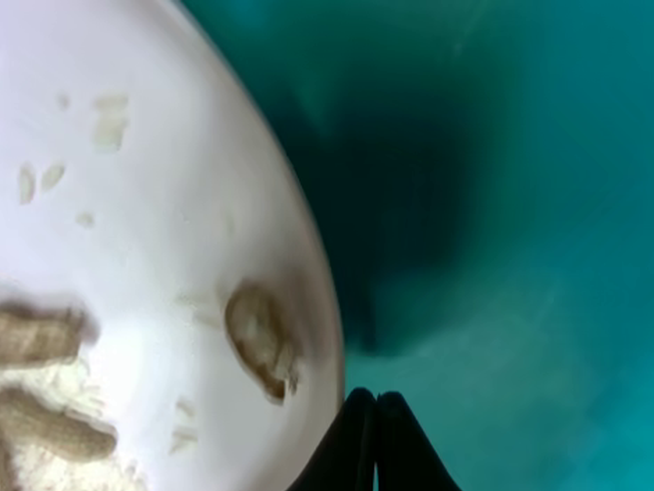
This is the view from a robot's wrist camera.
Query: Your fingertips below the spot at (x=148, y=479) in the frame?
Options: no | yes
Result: no
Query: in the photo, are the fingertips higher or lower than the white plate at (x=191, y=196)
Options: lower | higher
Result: lower
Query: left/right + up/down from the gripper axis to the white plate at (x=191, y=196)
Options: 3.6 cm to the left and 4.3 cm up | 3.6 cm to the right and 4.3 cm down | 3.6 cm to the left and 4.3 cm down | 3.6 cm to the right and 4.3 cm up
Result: 3.6 cm to the left and 4.3 cm up
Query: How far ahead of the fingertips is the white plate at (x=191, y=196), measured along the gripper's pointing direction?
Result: 1.5 cm
